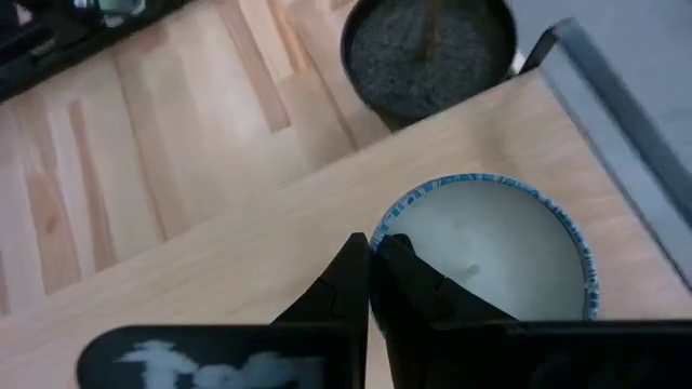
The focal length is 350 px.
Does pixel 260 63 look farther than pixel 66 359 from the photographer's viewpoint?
Yes

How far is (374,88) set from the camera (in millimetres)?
252

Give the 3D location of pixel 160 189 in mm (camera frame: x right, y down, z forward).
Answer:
(-190, -6, 362)

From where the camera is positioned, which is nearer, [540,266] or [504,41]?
[540,266]

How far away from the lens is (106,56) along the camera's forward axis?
413mm

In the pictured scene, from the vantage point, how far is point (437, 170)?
0.564 ft

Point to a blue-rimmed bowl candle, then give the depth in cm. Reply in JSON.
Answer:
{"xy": [487, 254], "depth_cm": 11.4}

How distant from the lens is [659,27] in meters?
0.314

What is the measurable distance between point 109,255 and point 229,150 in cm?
16.2

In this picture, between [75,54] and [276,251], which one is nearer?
[276,251]

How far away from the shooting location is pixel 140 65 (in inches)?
15.80

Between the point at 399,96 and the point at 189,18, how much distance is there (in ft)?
0.981

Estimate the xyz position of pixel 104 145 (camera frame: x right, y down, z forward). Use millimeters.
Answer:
(-266, -55, 386)

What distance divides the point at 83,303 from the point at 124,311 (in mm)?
26

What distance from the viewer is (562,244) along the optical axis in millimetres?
110

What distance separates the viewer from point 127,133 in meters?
0.384

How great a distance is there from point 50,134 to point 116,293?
1.079 feet

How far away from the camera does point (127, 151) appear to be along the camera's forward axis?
379 mm
